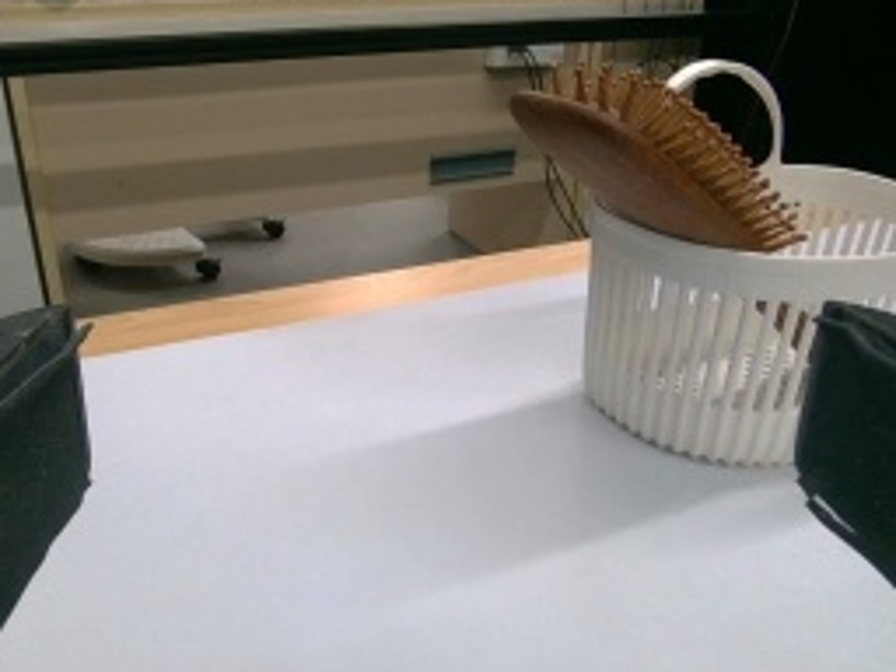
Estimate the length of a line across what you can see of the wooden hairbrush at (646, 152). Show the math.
Physical size ≈ 9.3 cm
Edge pixels: (574, 88), (757, 251)
Size in the image = √((757 - 574)² + (251 - 88)²) = 245 px
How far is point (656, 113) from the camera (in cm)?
27.5
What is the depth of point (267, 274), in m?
2.04
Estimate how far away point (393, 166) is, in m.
1.60
